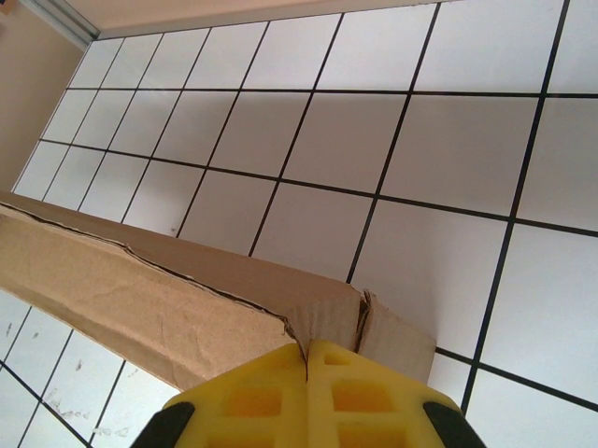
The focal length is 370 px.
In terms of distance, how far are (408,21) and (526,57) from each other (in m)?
0.12

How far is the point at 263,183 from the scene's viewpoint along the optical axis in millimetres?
363

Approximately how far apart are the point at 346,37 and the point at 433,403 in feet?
1.27

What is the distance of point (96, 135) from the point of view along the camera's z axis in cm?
53.6

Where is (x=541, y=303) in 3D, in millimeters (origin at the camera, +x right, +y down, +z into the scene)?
(152, 48, 229)

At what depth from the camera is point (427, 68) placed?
32.1 centimetres

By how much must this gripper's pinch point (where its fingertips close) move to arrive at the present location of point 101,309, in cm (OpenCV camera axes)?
(-10.0, 0.6, 8.8)

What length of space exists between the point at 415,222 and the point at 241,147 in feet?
0.67

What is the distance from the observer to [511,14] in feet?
0.99

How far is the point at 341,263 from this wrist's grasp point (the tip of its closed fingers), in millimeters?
208

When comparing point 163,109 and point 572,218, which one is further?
point 163,109

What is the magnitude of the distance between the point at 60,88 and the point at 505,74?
709mm

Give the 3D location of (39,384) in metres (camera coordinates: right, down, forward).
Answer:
(-0.293, 0.177, 0.414)

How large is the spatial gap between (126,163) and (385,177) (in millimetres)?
346

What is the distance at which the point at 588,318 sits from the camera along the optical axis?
0.22m

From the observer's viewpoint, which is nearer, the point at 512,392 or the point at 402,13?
the point at 512,392

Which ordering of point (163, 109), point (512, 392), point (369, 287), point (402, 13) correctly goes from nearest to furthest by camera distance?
point (512, 392), point (369, 287), point (402, 13), point (163, 109)

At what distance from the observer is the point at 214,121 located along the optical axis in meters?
0.43

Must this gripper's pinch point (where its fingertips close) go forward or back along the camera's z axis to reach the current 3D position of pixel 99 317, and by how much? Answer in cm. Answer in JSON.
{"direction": "forward", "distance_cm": 8.8}

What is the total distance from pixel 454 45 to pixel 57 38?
686mm

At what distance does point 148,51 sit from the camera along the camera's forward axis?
548mm

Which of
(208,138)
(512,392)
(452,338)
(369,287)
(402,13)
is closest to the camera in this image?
(512,392)

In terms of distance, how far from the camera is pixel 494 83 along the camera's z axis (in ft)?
0.95

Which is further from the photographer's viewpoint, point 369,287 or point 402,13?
point 402,13

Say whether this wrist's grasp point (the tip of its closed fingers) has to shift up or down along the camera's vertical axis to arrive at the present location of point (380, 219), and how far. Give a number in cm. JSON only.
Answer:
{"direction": "up", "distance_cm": 4.1}

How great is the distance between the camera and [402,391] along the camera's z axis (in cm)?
6.6

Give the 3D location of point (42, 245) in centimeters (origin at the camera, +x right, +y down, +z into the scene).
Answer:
(-15.1, 1.0, 21.5)
